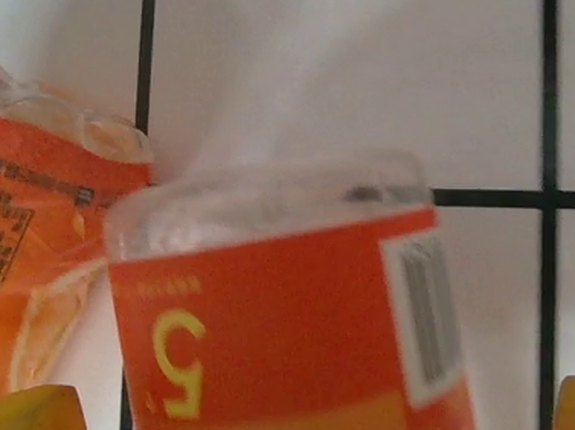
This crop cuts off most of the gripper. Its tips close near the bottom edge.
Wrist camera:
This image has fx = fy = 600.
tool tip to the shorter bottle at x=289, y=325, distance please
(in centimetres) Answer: 2.1 cm
